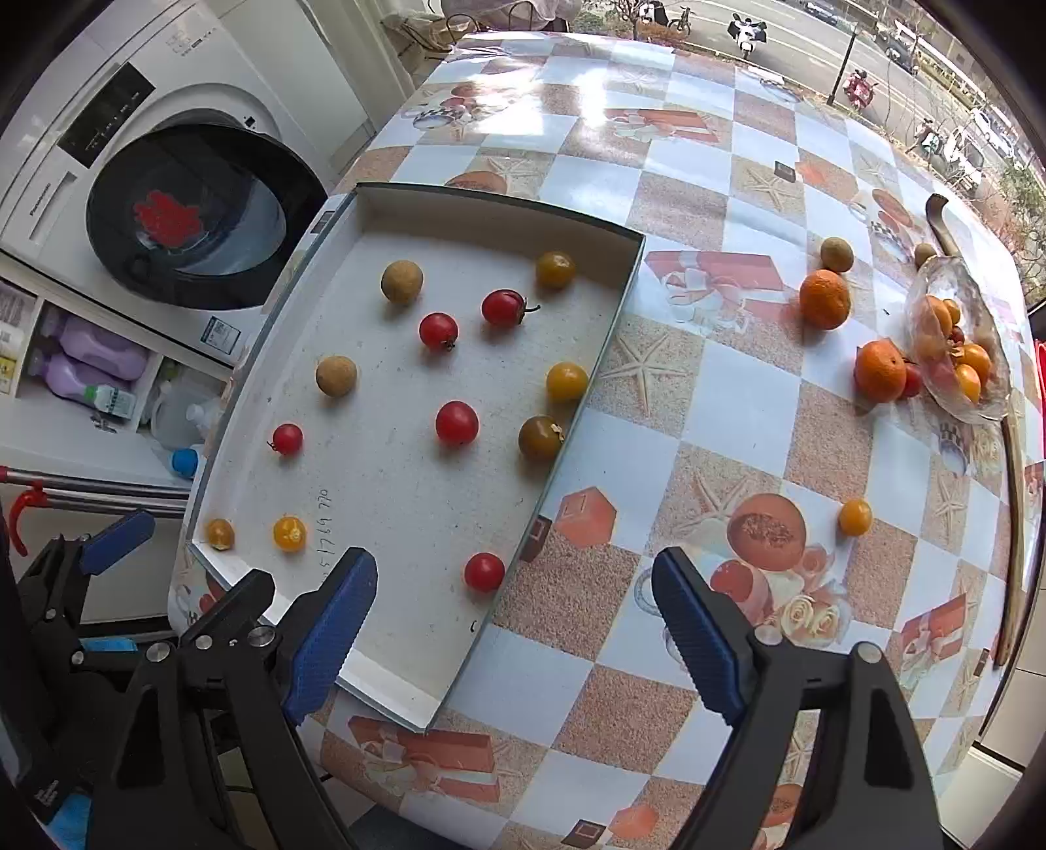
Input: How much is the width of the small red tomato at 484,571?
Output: About 2.0 cm across.
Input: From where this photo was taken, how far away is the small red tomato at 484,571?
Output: Somewhere near 19.3 cm.
